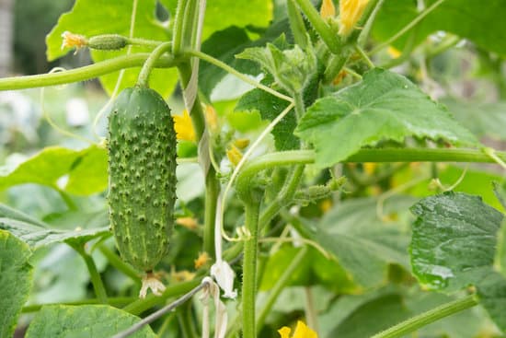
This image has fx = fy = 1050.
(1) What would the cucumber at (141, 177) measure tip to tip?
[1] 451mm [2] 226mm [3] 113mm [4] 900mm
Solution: [3]
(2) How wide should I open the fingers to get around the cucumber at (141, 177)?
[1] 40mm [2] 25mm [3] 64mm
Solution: [1]
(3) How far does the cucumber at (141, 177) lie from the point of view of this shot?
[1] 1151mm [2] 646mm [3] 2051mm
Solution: [2]
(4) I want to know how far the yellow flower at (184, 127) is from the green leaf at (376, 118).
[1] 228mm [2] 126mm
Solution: [1]
